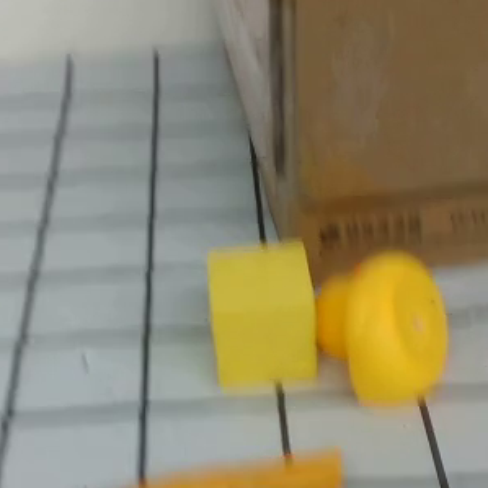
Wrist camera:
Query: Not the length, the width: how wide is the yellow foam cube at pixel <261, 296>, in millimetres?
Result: 35
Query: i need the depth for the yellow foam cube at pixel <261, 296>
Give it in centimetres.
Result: 33.3
